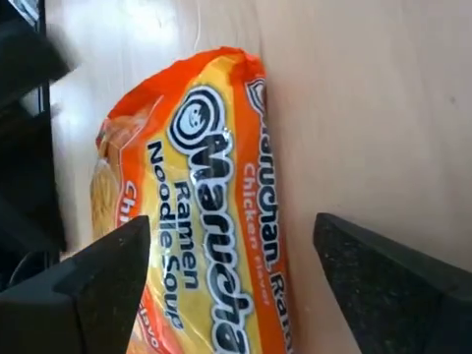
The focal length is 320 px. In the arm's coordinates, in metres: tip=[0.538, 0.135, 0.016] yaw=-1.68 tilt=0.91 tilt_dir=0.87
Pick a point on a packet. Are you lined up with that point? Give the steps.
Packet: at (187, 206)
Where the gripper would land, going straight down: (239, 231)
Offset right in the image ≈ -0.009 m
Offset up in the image ≈ 0.009 m
Image right, in the arm's axes = (cos(yaw), sin(yaw)) = (cos(-1.68), sin(-1.68)) = (-0.109, -0.994)
Image up, in the arm's axes = (-sin(yaw), cos(yaw)) = (0.994, -0.109)
Move = offset right * image right + offset up * image up = -0.009 * (-0.109, -0.994) + 0.009 * (0.994, -0.109) = (0.010, 0.008) m
New position = tip + move = (0.538, 0.135) + (0.010, 0.008) = (0.548, 0.143) m
Distance to move = sqrt(0.010^2 + 0.008^2) = 0.013 m
Lined up (within 0.02 m)? 0.013 < 0.02, so yes
